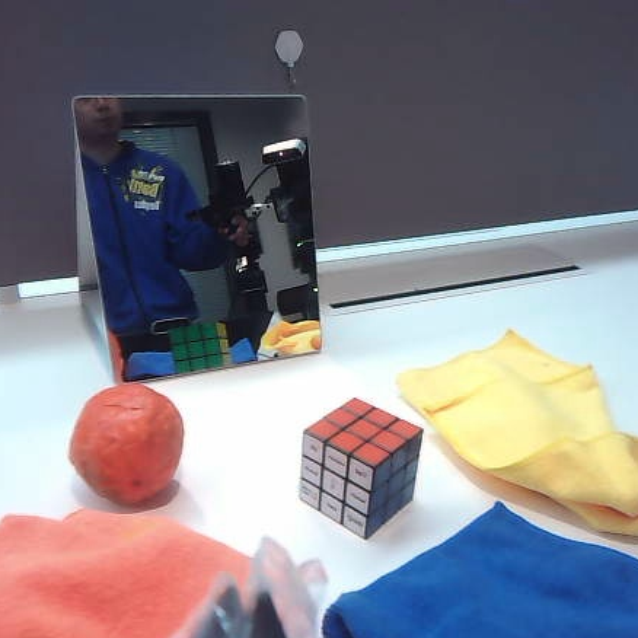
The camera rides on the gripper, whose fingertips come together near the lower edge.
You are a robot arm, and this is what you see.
### Please find the distance between the blue cloth at (510, 611) and the gripper's fingertips.
29.0 centimeters

### Still short of the orange rag at (77, 597) after the jaws advance 20 centimeters straight ahead? Yes or no?
no

### how far is the hand from the textured ball at (125, 444) at the finger tips
32.2 centimeters

### what's the side-to-side gap from the fingers to the orange rag at (77, 597)
9.7 centimeters to the left

